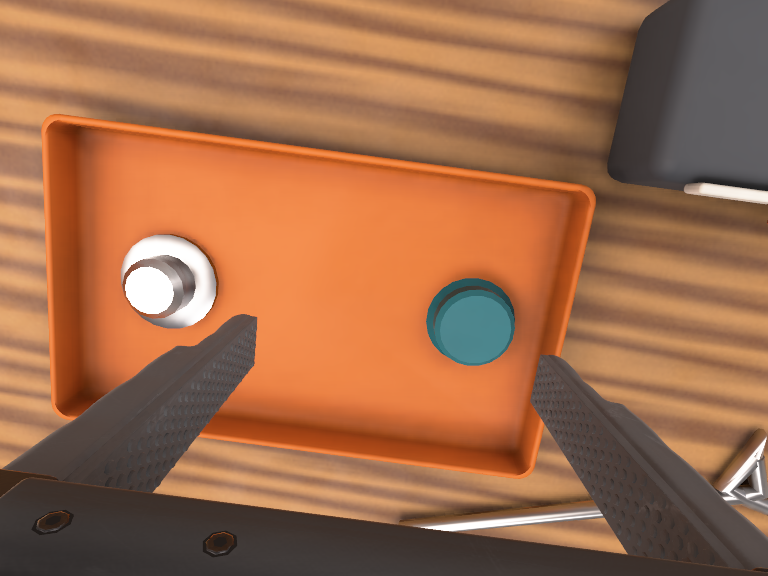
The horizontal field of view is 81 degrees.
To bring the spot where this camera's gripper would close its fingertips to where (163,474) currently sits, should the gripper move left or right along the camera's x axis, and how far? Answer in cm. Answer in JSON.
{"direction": "left", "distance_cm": 6.7}

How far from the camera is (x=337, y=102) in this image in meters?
0.259

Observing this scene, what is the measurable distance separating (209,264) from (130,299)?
4.7 cm

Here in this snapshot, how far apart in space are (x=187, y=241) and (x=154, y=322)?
57mm

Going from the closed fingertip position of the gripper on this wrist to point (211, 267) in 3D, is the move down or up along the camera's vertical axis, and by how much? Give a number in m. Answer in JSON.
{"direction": "up", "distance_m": 0.045}

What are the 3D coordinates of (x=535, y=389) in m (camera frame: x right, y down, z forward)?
(0.069, 0.046, 0.202)

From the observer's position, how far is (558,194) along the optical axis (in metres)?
0.263

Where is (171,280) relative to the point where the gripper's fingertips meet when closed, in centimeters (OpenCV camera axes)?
(-12.7, -3.7, 4.9)

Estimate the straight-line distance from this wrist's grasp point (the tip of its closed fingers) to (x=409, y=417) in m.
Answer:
0.107

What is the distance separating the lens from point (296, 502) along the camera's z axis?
319 millimetres

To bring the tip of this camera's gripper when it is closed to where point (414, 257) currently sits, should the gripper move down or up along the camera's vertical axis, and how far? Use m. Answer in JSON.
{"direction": "up", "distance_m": 0.052}

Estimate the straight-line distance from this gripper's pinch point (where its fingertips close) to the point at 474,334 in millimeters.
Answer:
77

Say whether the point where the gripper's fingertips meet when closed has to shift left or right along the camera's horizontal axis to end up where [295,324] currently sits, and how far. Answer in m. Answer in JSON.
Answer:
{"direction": "left", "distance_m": 0.062}

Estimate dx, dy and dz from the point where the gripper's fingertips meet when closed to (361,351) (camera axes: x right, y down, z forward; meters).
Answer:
(-0.020, 0.008, 0.083)

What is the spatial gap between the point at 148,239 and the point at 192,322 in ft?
0.186

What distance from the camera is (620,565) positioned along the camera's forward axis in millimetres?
70

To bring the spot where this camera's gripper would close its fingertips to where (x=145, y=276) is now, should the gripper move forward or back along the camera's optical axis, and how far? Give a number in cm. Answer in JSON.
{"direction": "forward", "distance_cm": 4.8}

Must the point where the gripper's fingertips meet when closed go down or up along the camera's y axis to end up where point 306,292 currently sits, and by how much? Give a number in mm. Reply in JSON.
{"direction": "up", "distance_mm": 30}

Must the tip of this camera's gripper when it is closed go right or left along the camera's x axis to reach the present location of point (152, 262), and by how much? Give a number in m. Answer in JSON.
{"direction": "left", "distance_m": 0.137}

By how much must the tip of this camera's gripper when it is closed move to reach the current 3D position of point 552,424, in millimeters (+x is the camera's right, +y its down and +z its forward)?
(62, 22, -27)
